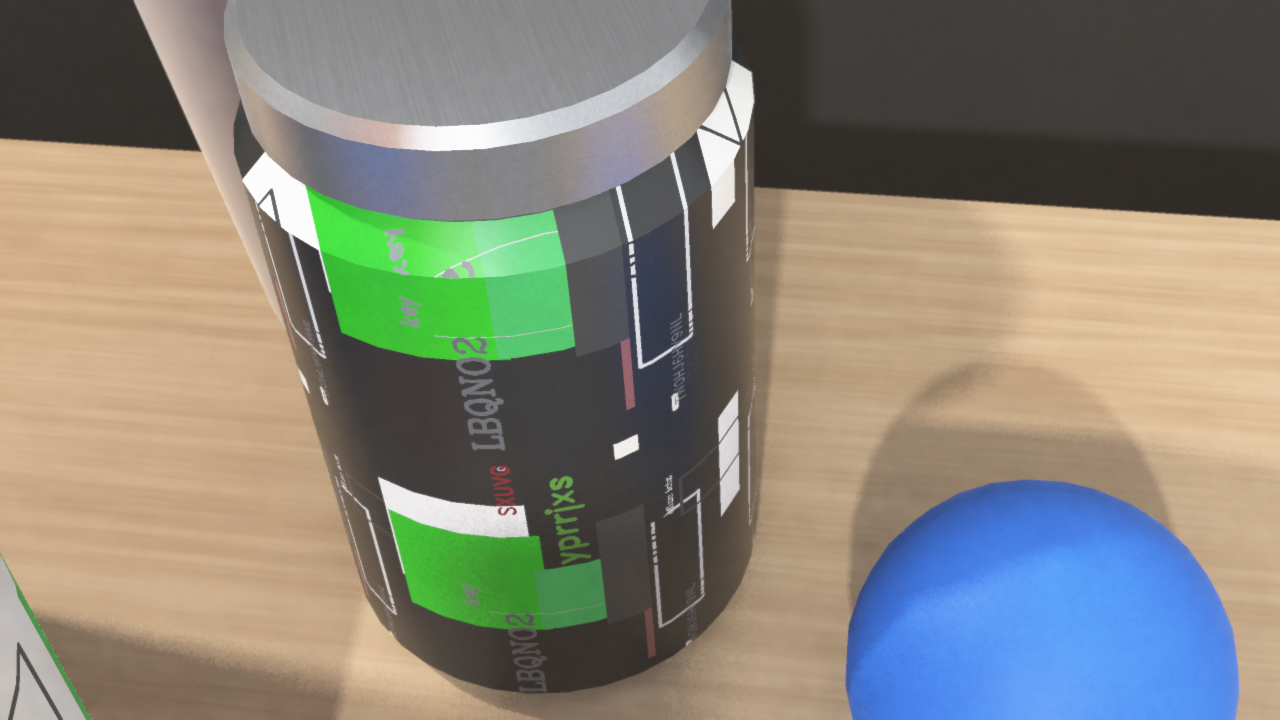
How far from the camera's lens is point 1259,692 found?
27.5 centimetres

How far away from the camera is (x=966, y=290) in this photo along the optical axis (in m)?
0.343

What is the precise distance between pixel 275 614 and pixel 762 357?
0.352ft

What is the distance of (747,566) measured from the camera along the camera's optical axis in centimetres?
29.8

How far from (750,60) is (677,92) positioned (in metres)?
0.345

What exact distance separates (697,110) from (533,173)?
2.5 cm

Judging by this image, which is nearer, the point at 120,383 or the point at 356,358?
the point at 356,358

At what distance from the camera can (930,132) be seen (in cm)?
55.1

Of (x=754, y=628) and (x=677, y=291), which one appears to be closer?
(x=677, y=291)

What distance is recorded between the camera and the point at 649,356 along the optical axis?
22.6 cm

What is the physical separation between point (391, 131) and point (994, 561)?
0.101m

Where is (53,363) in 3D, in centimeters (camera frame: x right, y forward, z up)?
(-12.1, 34.3, -0.1)

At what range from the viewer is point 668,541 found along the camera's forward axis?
0.256 metres

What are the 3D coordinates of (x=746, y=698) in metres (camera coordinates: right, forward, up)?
(0.018, 0.279, -0.057)

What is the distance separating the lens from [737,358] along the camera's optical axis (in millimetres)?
247

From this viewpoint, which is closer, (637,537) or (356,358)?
(356,358)

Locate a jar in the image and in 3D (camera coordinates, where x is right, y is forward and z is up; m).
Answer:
(517, 312), at (-0.016, 0.211, 0.006)

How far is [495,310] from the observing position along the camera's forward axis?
21.0 cm
